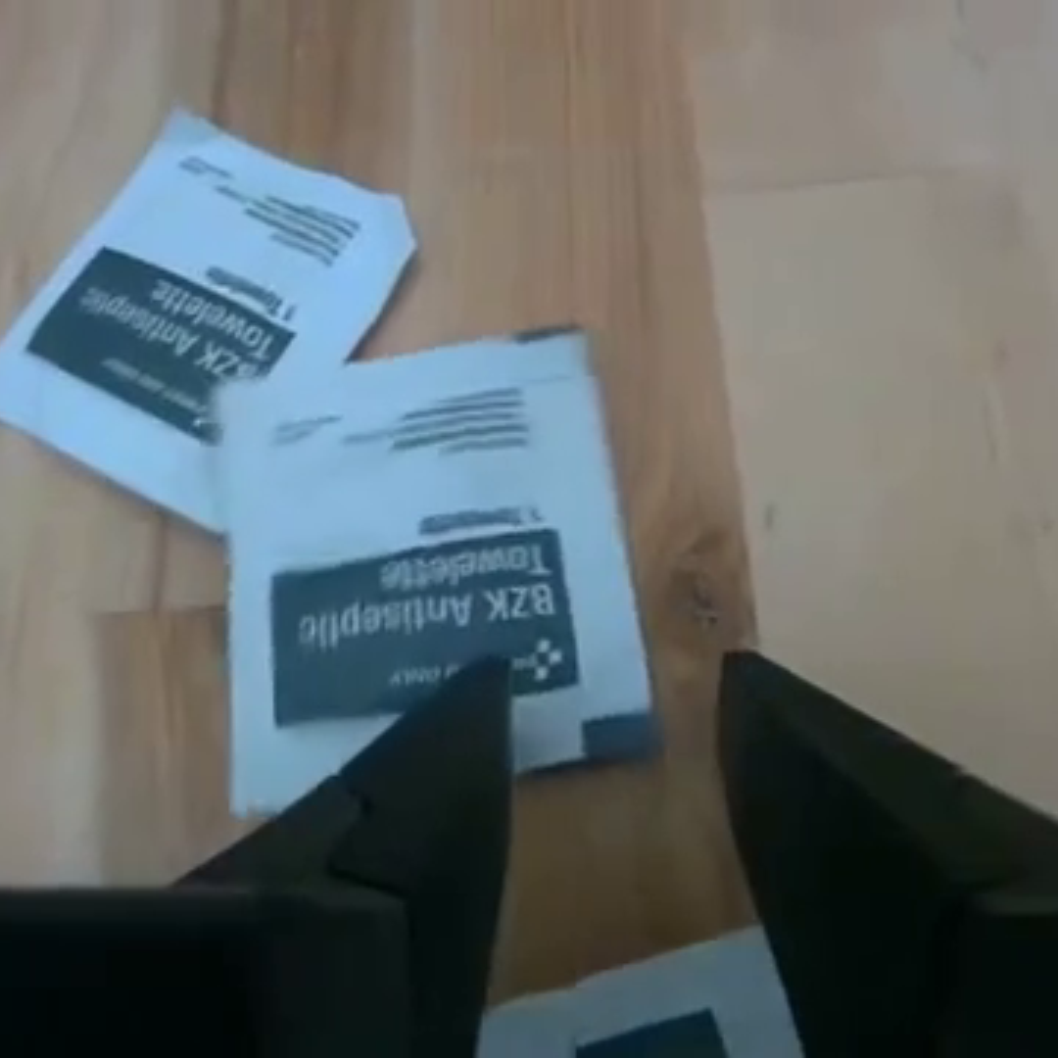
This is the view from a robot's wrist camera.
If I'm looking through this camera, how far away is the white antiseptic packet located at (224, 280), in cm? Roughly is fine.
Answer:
14
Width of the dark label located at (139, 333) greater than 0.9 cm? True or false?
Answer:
True.
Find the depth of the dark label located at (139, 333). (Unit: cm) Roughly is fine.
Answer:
13
